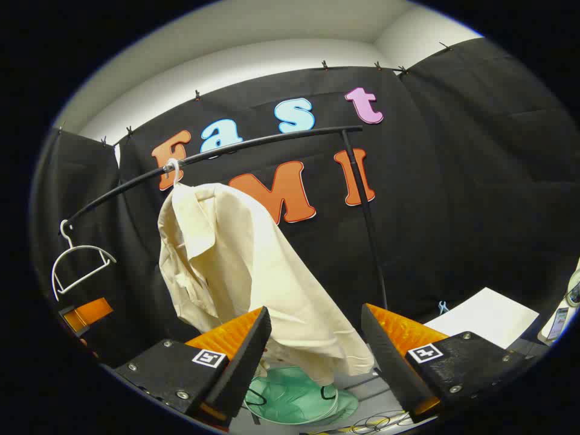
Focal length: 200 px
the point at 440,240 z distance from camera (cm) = 96
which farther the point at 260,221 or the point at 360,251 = point at 360,251
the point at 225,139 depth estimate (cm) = 96
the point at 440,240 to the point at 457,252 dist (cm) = 21
